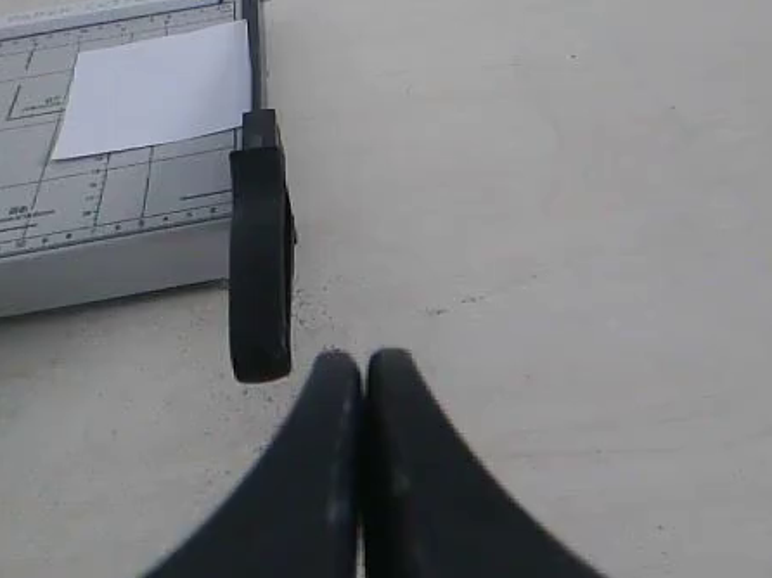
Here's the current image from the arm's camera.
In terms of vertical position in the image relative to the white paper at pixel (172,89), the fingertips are further down.
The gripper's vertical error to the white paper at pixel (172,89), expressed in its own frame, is 3.6 centimetres down.
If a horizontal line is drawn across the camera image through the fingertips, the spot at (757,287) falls above it.
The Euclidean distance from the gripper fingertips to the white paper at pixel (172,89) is 34.5 centimetres.
